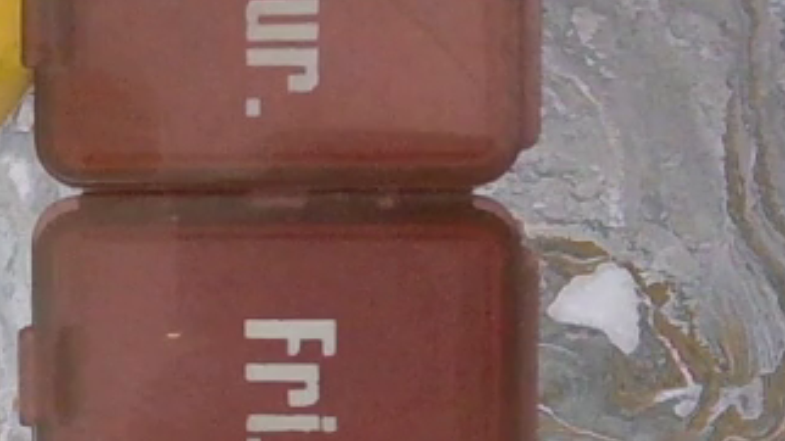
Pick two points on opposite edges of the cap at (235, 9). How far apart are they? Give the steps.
Physical span ≈ 4.1 cm
Edges: (24, 14), (536, 4)
Span in pixels = √((536 − 24)² + (14 − 4)²) = 512 px
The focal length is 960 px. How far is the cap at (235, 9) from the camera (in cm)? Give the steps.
Distance = focal length × physical span / span in pixels = 960 × 4.1 / 512 = 7.7 cm
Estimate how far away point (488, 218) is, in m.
0.075
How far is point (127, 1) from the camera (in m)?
0.077
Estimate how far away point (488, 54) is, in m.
0.074
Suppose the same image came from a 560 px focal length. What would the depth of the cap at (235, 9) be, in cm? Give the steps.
Distance = focal length × physical span / span in pixels = 560 × 4.1 / 512 = 4.5 cm
